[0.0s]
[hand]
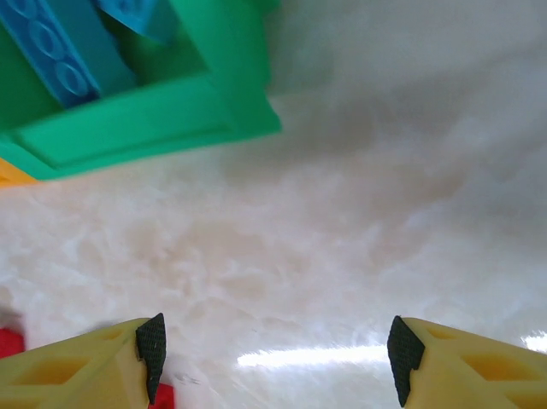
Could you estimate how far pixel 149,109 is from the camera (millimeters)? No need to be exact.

118 millimetres.

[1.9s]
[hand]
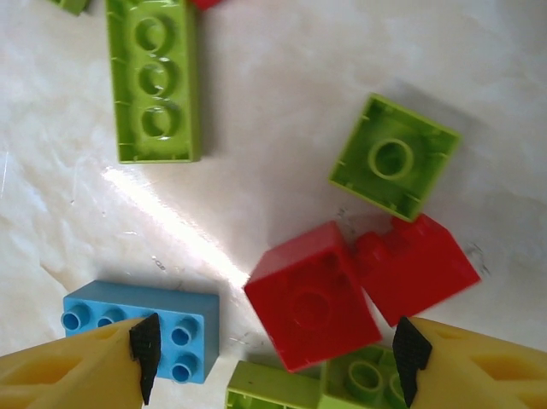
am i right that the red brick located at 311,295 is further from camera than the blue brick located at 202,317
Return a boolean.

False

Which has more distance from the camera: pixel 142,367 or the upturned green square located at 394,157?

The upturned green square located at 394,157.

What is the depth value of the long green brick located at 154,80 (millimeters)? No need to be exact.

132 millimetres.

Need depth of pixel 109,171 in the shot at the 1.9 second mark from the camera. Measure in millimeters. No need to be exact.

150 millimetres.

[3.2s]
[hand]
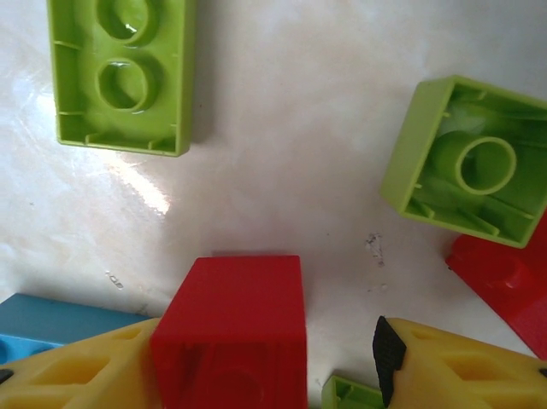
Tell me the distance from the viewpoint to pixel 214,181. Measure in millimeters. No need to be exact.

100 millimetres.

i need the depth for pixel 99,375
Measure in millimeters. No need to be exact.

61 millimetres.

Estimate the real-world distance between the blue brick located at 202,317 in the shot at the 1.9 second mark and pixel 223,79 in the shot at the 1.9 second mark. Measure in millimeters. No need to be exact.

96 millimetres.

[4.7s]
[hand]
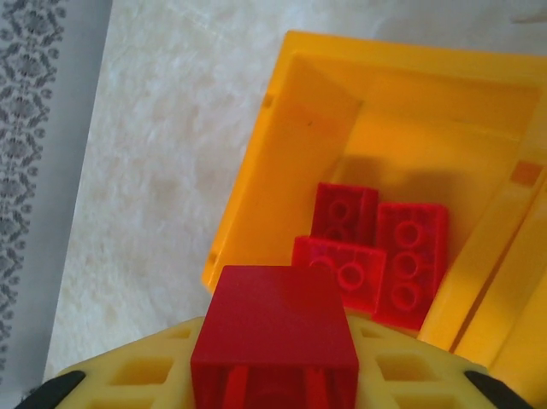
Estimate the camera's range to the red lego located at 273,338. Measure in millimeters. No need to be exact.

68 millimetres.

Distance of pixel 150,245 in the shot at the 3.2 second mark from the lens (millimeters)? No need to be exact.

107 millimetres.

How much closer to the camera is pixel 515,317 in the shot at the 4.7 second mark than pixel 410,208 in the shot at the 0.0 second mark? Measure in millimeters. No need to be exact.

29 millimetres.

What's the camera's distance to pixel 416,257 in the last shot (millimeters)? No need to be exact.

170 millimetres.

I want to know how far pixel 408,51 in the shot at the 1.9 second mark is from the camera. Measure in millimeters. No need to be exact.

122 millimetres.

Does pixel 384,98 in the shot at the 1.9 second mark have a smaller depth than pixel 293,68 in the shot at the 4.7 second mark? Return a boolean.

True

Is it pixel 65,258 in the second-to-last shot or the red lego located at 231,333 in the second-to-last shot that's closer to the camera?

The red lego located at 231,333 in the second-to-last shot.

